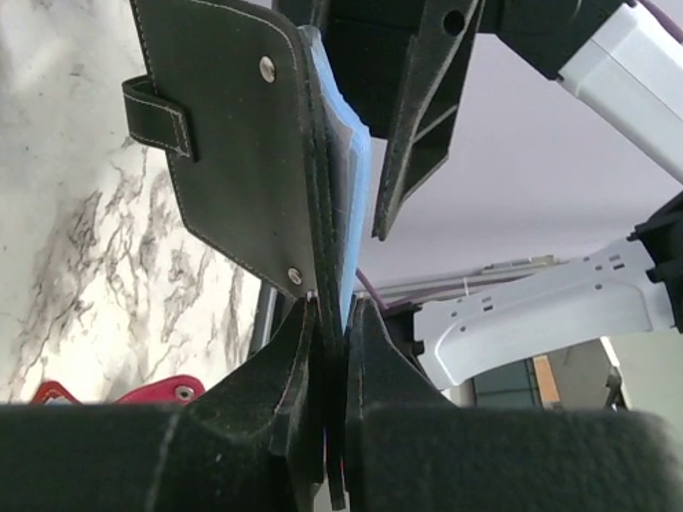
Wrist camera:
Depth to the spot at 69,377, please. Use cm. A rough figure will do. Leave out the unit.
26
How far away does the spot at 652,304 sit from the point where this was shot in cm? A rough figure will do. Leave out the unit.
38
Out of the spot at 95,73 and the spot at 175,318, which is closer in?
spot at 95,73
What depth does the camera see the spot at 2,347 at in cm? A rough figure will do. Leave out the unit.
23
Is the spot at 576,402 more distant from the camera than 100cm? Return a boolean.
False
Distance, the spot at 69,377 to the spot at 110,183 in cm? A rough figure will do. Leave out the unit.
11
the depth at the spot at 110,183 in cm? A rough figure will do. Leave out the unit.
31
